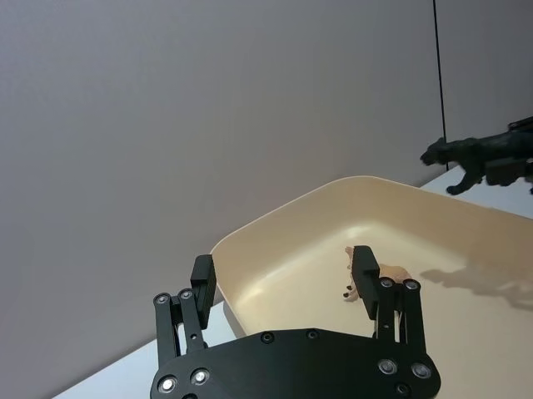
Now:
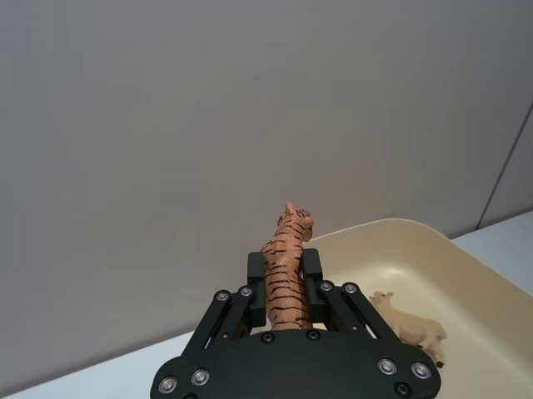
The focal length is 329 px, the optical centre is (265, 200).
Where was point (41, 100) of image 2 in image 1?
out of view
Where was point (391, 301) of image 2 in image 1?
hidden
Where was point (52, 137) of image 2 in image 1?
out of view
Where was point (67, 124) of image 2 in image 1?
out of view
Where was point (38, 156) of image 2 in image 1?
out of view
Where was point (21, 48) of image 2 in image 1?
out of view
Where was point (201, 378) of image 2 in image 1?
on the gripper
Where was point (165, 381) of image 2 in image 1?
on the gripper
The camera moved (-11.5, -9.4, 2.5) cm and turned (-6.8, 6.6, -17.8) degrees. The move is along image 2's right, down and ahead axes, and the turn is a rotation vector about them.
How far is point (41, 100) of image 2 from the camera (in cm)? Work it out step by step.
In image 1: out of view, so can't triangulate
Depth by eye ≈ 21.6 cm
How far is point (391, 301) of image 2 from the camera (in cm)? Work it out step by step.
In image 1: hidden, so can't triangulate
Depth by eye ≈ 40.9 cm
